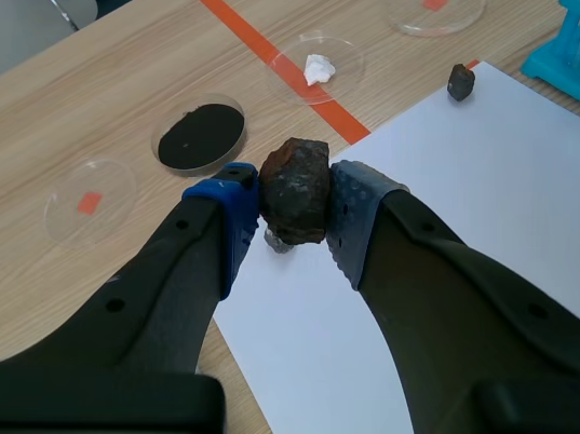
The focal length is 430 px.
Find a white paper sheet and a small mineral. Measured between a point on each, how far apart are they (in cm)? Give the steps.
White paper sheet: pixel (501, 161), depth ≈ 29.6 cm
Small mineral: pixel (295, 174), depth ≈ 12.4 cm
Difference in the image plane ≈ 16.2 cm
Depth difference = 29.6 − 12.4 = 17.2 cm
Straight-line distance = √(difference in the image plane² + depth difference²) = √(16.2² + 17.2²) = 23.6 cm
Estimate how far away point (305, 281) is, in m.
0.281
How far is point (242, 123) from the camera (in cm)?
37.2
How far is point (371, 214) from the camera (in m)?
0.106
